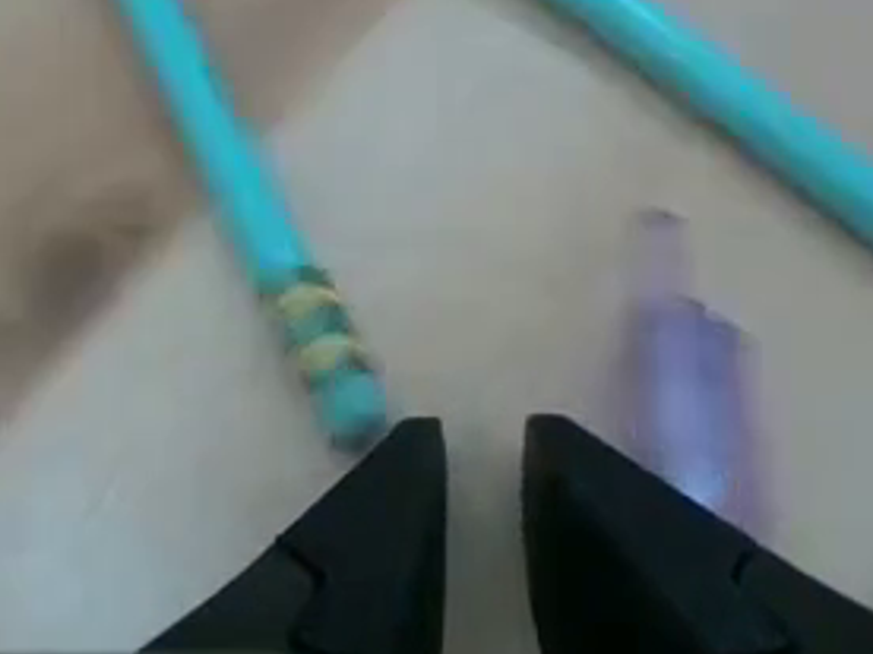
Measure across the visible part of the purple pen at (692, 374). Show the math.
Actual size ≈ 1.4 cm
Endpoints: (627, 378), (747, 372)
Size in the image = √((747 − 627)² + (378 − 372)²) = 120 px
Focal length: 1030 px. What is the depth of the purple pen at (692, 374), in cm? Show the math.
Distance = focal length × actual size ÷ size in the image = 1030 × 1.4 ÷ 120 = 12.0 cm
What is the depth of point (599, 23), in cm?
13.5
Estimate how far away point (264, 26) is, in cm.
13.6
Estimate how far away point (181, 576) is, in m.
0.106
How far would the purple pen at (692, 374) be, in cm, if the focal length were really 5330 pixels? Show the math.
Distance = focal length × actual size ÷ size in the image = 5330 × 1.4 ÷ 120 = 62.2 cm
